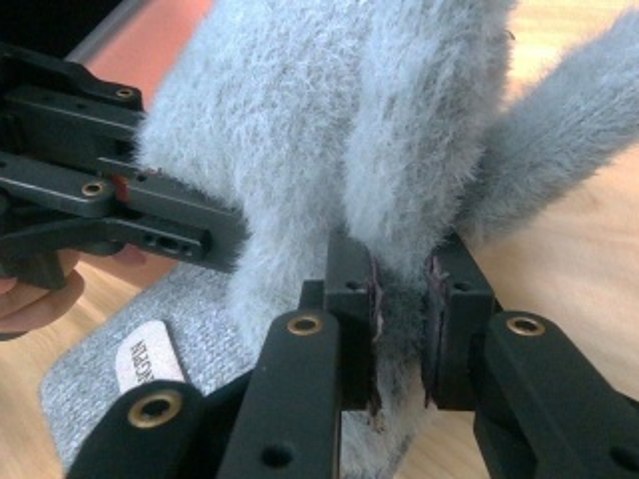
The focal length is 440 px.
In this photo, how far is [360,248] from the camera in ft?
0.287

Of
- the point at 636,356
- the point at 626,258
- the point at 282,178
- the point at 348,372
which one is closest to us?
the point at 348,372

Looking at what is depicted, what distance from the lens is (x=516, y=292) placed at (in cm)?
21.0

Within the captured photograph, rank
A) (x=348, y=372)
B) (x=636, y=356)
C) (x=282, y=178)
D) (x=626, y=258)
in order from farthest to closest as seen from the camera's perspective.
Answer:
(x=626, y=258), (x=636, y=356), (x=282, y=178), (x=348, y=372)

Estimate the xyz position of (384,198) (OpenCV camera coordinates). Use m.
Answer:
(0.013, -0.008, 0.084)

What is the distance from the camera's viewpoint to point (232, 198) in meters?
0.121

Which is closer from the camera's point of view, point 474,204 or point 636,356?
point 474,204

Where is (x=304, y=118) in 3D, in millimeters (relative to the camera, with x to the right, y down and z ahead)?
(-3, -24, 88)

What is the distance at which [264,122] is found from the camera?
0.348 feet

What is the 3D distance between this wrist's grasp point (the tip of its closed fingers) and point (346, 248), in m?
0.027

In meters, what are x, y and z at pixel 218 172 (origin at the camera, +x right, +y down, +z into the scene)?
(-0.027, -0.018, 0.119)

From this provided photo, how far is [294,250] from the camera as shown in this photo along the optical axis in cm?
9.6

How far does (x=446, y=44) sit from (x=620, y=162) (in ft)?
0.667

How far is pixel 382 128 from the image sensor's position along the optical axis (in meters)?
0.080

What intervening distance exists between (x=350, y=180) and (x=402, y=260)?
0.019 meters

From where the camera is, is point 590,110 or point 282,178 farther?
point 282,178

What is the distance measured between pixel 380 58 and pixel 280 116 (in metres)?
0.024

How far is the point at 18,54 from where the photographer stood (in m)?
0.153

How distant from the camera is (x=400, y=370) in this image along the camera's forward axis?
9.1cm

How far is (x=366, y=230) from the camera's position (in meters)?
0.088

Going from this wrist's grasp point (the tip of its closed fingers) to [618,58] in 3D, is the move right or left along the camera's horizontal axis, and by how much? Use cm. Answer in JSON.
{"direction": "right", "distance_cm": 3.9}

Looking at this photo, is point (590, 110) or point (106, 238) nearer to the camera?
point (590, 110)

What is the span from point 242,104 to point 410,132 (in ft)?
0.159

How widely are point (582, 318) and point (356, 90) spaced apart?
0.553ft

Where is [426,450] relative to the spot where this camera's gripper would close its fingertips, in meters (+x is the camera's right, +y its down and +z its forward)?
(0.032, 0.088, 0.080)

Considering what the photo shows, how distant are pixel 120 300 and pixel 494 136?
310 millimetres

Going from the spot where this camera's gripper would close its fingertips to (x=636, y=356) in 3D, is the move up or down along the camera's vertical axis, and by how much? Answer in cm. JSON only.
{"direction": "down", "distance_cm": 4.3}
